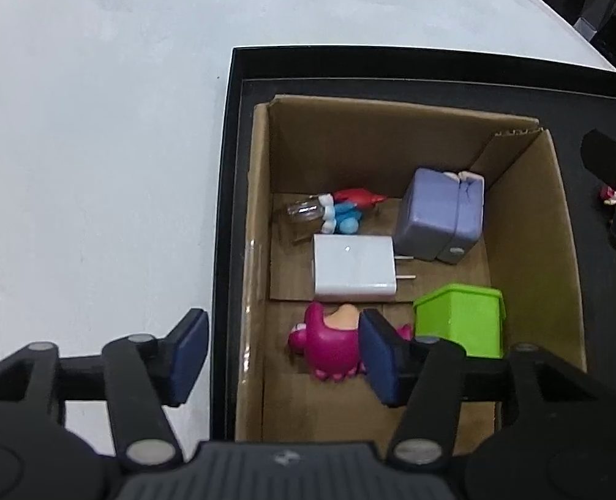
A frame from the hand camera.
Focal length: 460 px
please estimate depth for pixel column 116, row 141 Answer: 31.9 cm
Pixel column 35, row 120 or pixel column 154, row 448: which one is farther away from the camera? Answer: pixel column 35, row 120
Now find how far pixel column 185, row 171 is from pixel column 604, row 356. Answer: 33.3 cm
